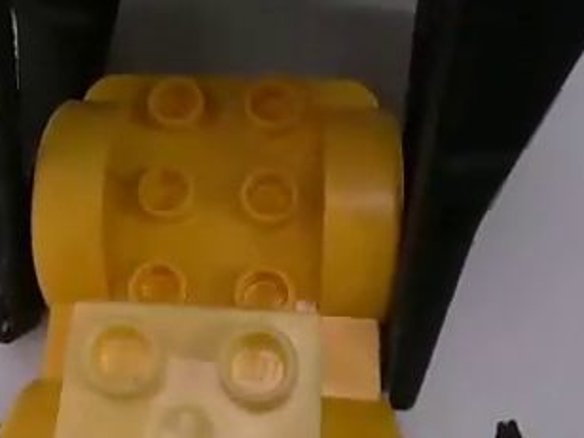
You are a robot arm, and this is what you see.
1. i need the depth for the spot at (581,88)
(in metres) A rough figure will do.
0.16 m
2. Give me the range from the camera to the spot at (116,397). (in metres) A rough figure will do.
0.09 m
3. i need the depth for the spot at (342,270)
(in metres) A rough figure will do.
0.11 m
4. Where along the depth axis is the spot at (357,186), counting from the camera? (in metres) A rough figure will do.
0.11 m
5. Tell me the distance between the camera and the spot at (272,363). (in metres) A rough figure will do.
0.09 m
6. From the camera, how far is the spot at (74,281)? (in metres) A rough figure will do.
0.11 m
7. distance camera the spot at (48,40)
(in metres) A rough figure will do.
0.13 m
